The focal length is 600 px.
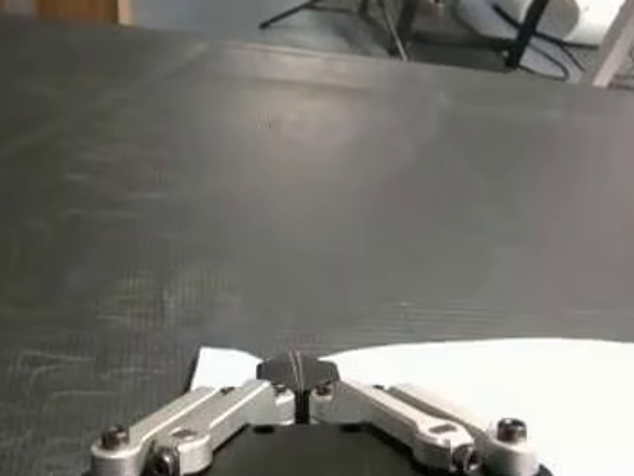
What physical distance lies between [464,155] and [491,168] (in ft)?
0.06

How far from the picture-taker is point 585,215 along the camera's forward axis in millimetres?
338

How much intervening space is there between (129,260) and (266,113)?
13.6 centimetres

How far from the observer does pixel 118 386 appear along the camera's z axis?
203mm

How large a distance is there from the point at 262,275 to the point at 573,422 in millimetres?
134

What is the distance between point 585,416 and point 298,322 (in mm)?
117

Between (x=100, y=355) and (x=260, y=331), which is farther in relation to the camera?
(x=260, y=331)

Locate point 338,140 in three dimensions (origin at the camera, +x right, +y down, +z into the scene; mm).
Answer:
(12, -55, 338)

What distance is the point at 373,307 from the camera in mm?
256

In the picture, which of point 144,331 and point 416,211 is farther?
point 416,211

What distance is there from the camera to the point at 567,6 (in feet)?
8.30

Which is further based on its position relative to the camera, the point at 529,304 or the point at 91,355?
the point at 529,304

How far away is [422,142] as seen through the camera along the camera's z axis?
0.35 m

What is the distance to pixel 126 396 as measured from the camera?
0.20 m

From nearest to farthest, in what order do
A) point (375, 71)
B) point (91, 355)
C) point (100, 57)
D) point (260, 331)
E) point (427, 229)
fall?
point (91, 355)
point (260, 331)
point (427, 229)
point (100, 57)
point (375, 71)

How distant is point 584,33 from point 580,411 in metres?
2.74

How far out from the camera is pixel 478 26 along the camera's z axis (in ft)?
8.68

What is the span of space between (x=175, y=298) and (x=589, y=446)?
167mm

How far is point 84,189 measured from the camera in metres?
0.27

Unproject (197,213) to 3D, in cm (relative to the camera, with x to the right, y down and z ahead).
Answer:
(-5.6, -1.1, 27.2)

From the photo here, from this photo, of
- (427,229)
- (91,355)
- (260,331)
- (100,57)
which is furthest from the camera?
(100,57)

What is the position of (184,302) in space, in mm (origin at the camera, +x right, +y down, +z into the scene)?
(-53, 26, 235)

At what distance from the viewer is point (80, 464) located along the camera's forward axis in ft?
0.59
